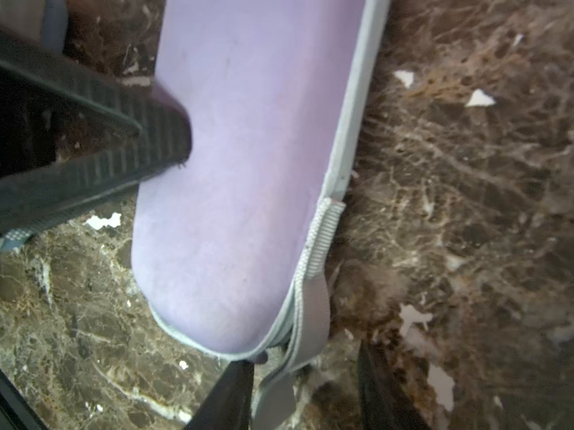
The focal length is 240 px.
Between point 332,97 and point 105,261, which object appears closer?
point 332,97

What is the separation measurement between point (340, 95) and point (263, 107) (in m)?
0.025

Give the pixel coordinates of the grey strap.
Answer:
(312, 305)

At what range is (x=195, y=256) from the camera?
0.088 metres

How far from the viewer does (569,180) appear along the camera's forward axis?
0.244 feet

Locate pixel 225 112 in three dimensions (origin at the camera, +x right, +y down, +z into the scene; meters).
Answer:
(-0.021, -0.033, 0.086)

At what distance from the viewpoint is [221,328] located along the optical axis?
8.1cm

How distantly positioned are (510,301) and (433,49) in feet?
0.302

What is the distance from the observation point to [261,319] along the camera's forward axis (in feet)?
0.257

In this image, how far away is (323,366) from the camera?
0.102 m

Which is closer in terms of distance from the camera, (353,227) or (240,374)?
(240,374)

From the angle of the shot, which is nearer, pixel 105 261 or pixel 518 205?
pixel 518 205

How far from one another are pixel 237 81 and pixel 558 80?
0.109 meters

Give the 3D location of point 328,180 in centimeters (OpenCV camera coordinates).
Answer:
(1.3, -1.0, 7.5)

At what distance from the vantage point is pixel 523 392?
0.248ft

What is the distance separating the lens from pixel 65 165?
0.260ft

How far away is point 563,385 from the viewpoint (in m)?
0.072

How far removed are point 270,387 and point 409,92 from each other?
11.8cm
